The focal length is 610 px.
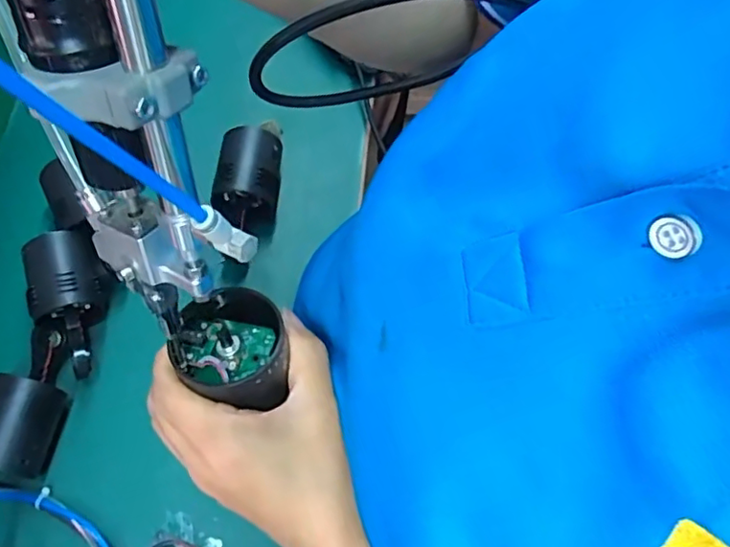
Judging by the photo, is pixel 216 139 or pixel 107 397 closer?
pixel 107 397

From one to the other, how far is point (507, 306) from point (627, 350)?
34 millimetres

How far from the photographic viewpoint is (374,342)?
8.78 inches

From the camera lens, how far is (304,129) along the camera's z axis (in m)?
0.535

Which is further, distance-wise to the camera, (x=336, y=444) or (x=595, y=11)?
(x=336, y=444)

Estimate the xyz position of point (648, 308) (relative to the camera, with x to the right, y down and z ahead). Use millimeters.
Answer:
(66, 8, 157)

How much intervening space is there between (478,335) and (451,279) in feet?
0.068

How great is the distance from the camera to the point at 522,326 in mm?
178

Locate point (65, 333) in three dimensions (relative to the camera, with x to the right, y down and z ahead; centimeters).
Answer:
(-23.7, 4.8, 44.8)

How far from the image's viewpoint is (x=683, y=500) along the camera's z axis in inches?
5.66

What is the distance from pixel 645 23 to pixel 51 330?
1.428 ft

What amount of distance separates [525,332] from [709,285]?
4.5 cm

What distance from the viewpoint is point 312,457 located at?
0.863 ft

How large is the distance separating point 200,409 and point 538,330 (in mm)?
153

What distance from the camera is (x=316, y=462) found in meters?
0.263

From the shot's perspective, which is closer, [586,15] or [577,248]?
[577,248]

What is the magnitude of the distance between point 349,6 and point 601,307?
14.5 centimetres

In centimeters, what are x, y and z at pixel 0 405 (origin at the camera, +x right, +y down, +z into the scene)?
(-26.1, 9.5, 40.1)

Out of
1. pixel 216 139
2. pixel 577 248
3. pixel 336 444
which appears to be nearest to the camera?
pixel 577 248

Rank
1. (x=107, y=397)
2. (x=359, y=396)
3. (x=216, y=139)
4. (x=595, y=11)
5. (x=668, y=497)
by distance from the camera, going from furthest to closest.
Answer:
(x=216, y=139) > (x=107, y=397) > (x=359, y=396) > (x=595, y=11) > (x=668, y=497)

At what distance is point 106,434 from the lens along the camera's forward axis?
0.459 metres

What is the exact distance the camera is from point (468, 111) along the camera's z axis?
22.4 centimetres

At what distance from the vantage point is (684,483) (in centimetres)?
14.4
